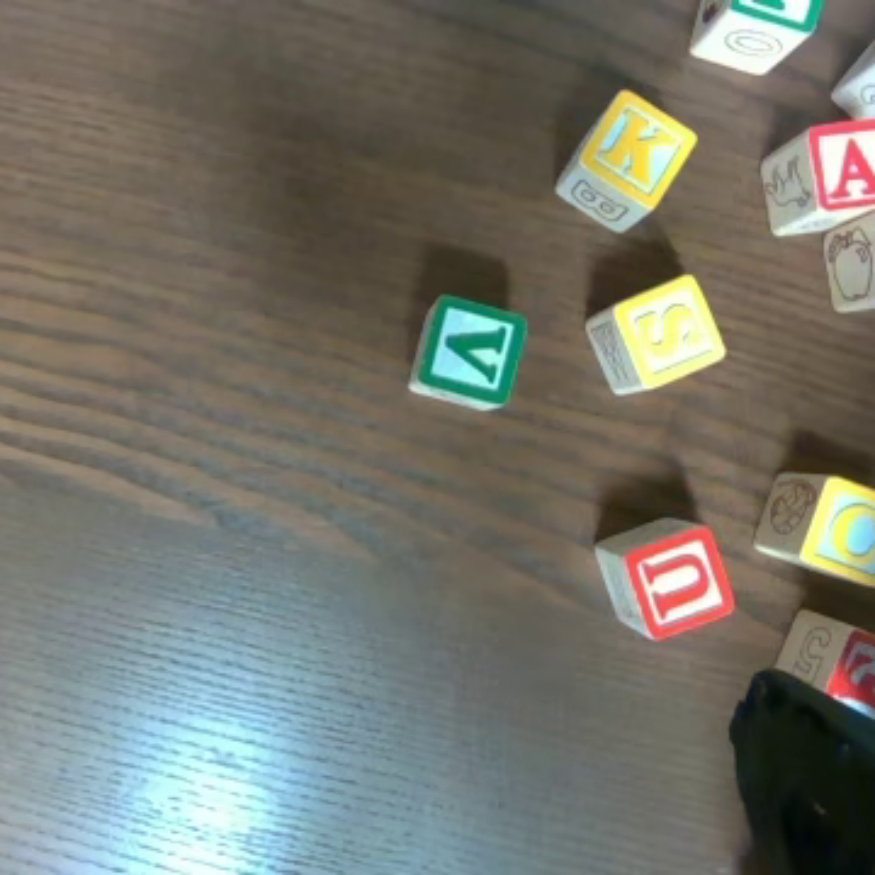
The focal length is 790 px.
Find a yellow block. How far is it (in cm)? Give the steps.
Location: (638, 149)
Opposite edges: (598, 124), (676, 174)
Apparent size = √((676 - 598)² + (174 - 124)²) = 93 px
True size ≈ 3.1 cm
Distance from the camera = focal length · true size / apparent size = 790 · 3.1 / 93 = 26.3 cm
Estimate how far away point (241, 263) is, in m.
0.287
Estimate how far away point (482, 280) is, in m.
0.289
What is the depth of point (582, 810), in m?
0.285
